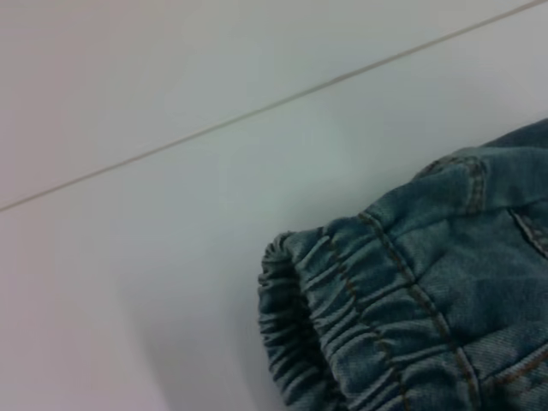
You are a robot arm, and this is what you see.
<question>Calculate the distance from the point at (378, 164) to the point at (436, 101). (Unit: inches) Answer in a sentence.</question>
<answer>My estimate is 2.4 in.</answer>
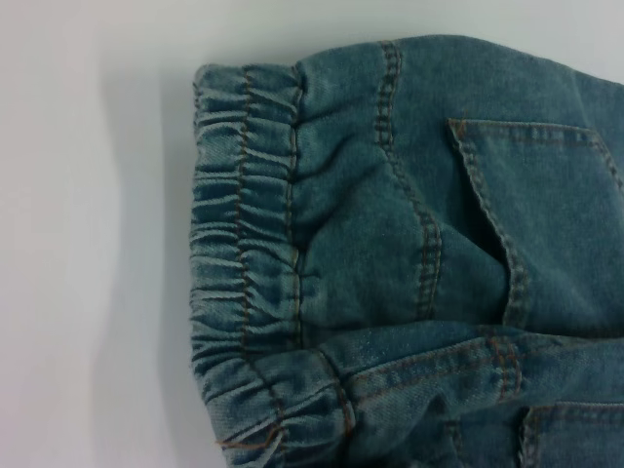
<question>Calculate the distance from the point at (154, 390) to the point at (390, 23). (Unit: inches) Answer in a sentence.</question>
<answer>My estimate is 8.2 in.</answer>
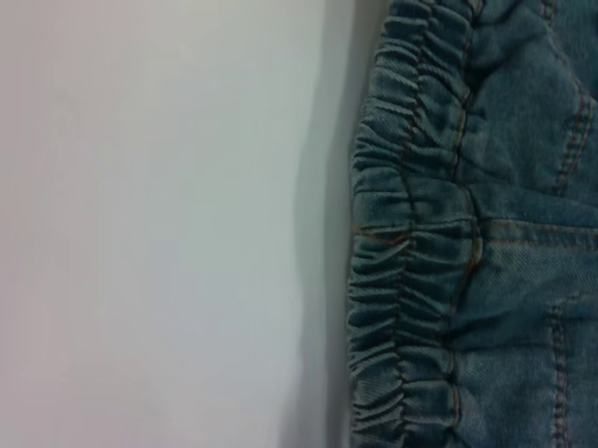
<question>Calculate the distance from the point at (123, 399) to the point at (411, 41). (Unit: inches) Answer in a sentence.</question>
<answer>My estimate is 6.5 in.</answer>
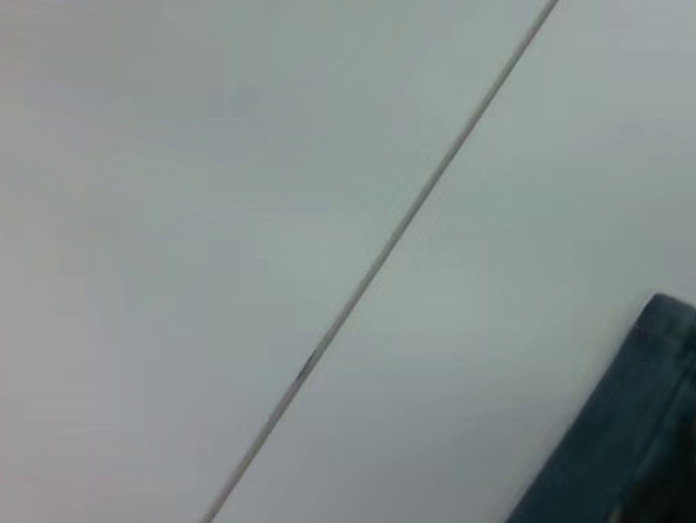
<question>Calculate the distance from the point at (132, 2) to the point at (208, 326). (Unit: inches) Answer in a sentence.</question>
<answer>My estimate is 10.0 in.</answer>
